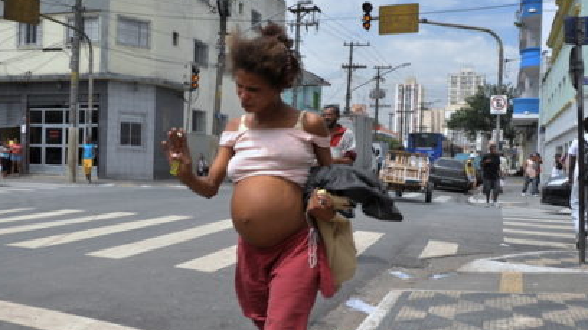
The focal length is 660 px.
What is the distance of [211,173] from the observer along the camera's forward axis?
9.58ft

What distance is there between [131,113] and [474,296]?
25170mm

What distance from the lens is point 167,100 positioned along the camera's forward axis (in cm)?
3092

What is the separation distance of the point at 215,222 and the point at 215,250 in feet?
9.30

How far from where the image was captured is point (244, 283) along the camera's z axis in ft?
9.40

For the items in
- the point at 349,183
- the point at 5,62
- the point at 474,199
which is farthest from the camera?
the point at 5,62

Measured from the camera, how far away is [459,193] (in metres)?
28.0

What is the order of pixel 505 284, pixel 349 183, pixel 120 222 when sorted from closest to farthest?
1. pixel 349 183
2. pixel 505 284
3. pixel 120 222

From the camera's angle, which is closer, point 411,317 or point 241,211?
point 241,211

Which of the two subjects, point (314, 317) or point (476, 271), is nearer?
point (314, 317)

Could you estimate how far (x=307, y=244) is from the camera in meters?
2.75

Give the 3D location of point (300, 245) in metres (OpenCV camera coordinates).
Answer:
(0.02, 0.34, 2.74)

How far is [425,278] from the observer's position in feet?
23.2

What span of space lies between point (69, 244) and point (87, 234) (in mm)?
939

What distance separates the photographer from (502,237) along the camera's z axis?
35.0 ft

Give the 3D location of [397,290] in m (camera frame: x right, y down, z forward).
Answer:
(0.93, 1.14, 6.06)

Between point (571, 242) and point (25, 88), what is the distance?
85.5 feet

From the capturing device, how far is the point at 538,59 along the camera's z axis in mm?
50959

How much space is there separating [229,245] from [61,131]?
23.3 meters

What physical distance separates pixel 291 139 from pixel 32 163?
1174 inches

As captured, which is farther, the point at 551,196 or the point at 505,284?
the point at 551,196

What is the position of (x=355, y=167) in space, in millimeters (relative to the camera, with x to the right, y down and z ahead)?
(262, 13, 2884)

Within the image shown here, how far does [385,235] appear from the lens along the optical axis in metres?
10.3
